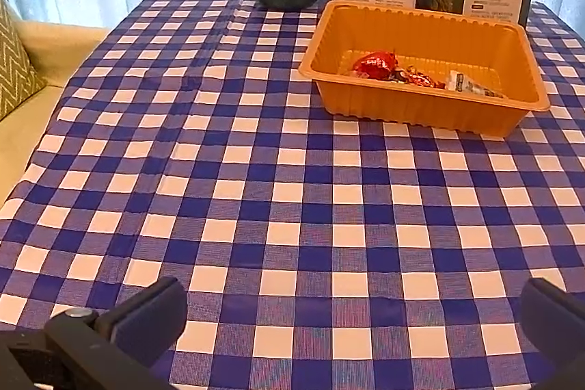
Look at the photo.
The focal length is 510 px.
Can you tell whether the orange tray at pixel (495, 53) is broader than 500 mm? No.
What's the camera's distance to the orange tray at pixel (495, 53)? ~67.7 cm.
